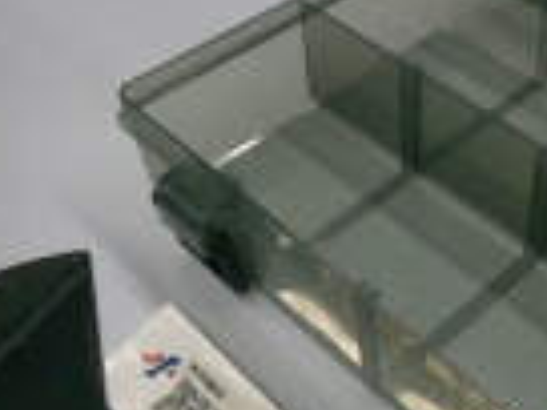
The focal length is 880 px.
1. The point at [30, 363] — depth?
8.0 centimeters
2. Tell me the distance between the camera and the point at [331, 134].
28.0 centimeters
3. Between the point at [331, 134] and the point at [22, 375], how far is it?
20.8 centimeters
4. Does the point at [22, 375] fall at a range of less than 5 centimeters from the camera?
no
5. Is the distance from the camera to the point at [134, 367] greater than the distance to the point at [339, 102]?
no
